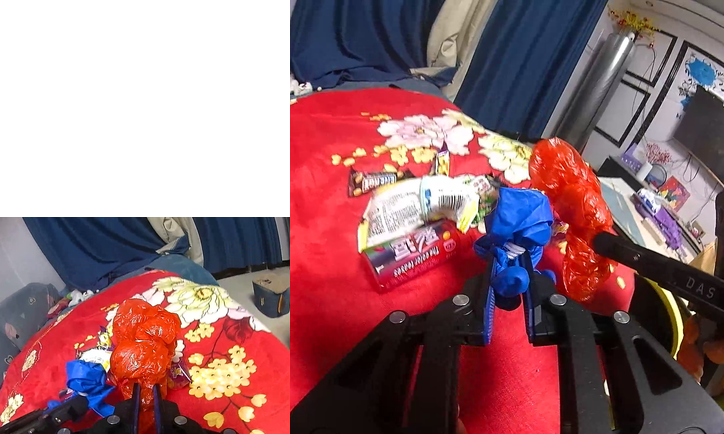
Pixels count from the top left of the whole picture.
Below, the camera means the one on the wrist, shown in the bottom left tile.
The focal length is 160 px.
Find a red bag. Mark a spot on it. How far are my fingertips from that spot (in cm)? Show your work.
Where the fingertips would meet: at (147, 393), depth: about 12.9 cm
Red bag: at (144, 345), depth: about 12.6 cm
Ahead = object depth - fingertip depth = 12.6 - 12.9 = -0.3 cm
Right of the fingertips: about -0.2 cm
Down from the fingertips: about -4.0 cm
Total distance = sqrt(ahead^2 + right^2 + down^2) = sqrt((-0.3)^2 + (-0.2)^2 + (-4.0)^2) = 4.0 cm
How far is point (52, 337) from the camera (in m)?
0.501
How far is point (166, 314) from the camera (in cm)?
14.7
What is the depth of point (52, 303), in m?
1.535
